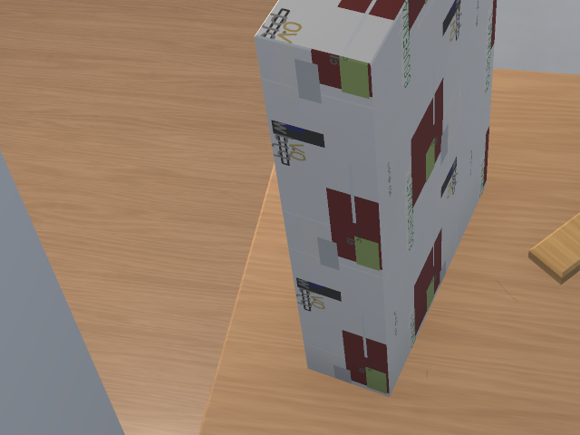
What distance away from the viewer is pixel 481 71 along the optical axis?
70.9 centimetres

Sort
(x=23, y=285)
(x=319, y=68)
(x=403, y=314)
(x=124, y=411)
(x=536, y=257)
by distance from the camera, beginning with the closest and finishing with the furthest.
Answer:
(x=319, y=68)
(x=403, y=314)
(x=536, y=257)
(x=23, y=285)
(x=124, y=411)

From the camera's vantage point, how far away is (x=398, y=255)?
645mm

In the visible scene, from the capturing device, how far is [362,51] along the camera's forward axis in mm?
509

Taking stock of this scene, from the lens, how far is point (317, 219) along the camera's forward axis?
24.10 inches

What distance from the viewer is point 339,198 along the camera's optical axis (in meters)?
0.589

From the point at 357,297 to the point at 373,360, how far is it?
0.208 ft

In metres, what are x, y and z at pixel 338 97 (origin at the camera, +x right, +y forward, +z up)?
(0.022, 0.529, 0.054)

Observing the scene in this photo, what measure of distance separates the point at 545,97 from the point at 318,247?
316mm

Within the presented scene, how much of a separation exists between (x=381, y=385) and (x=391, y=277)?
105 millimetres

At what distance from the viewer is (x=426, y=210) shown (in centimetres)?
67.8

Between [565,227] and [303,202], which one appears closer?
[303,202]

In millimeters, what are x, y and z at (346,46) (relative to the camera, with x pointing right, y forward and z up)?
(25, 511, 75)

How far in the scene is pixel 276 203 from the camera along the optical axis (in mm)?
835

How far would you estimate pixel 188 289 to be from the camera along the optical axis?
1751 millimetres

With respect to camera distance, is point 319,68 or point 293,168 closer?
point 319,68

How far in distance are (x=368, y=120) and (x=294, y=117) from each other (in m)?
0.040
